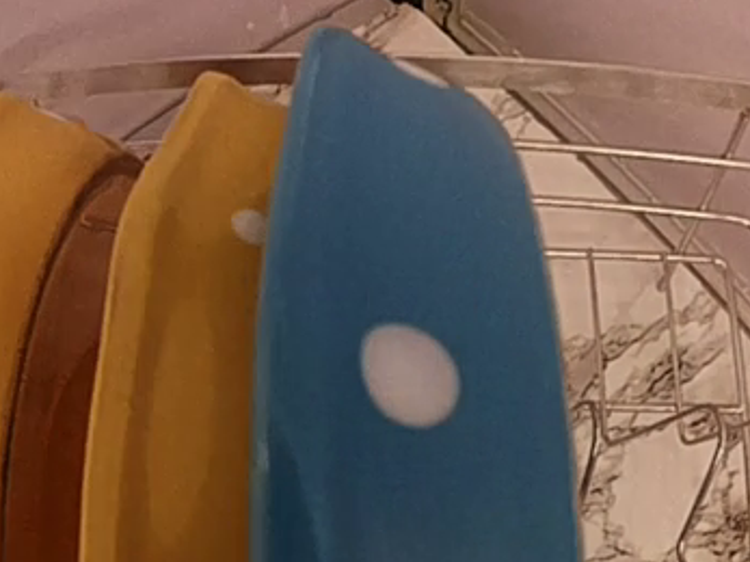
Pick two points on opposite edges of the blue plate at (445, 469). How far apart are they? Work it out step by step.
Real size ≈ 2.8 cm
Edge pixels: (252, 474), (570, 466)
Apparent size = √((570 - 252)² + (474 - 466)²) = 318 px
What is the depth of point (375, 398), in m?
0.062
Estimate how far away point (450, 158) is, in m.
0.075
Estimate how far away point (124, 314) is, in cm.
8.0
